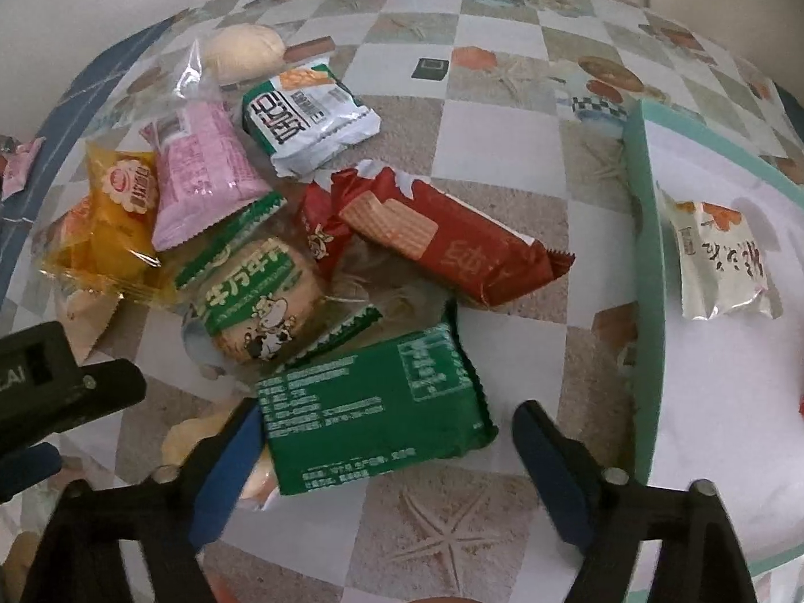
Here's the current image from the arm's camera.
Width of the green packet please. I need it in millimeters. 39
Say the depth of the bench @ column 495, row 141. I need it in millimeters. 157
Say the depth of the green packet. I need it in millimeters. 103
I need the actual distance from the tray @ column 646, row 301 to the bench, not the on-screen one. I need it in millimeters. 104
